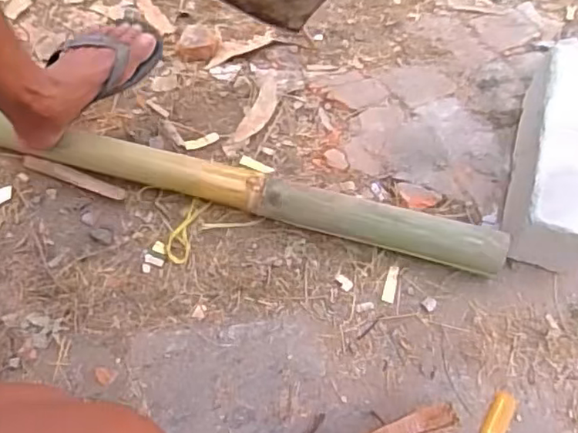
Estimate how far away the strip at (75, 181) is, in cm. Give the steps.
Opposite edges: (22, 158), (126, 197)
True size: about 17.4 cm
Size in pixels = sqrt((126 - 22)^2 + (197 - 158)^2) = 111 px
Focal length: about 570 px
Depth = focal length * true size / size in pixels = 570 * 17.4 / 111 = 89.4 cm
